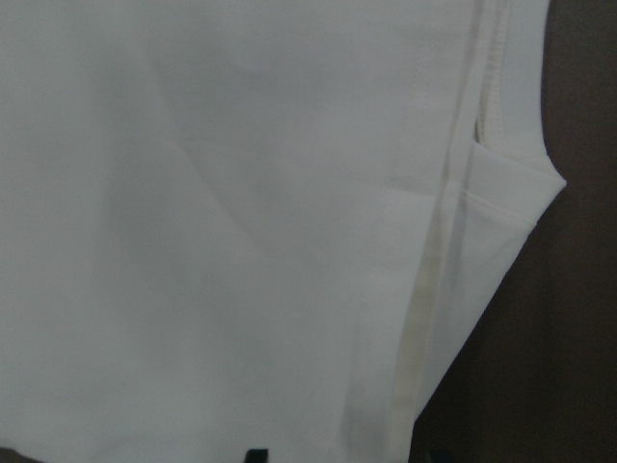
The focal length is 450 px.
Question: Given 30 cm, is pixel column 442, row 363 nearer the camera than that?
a: No b: Yes
Answer: b

Question: Estimate how far from the lens pixel column 226, row 133 is.
a: 20.4 cm b: 29.1 cm
Answer: a

Question: Estimate depth: pixel column 445, row 293.
a: 10.5 cm b: 19.2 cm c: 35.2 cm
Answer: b

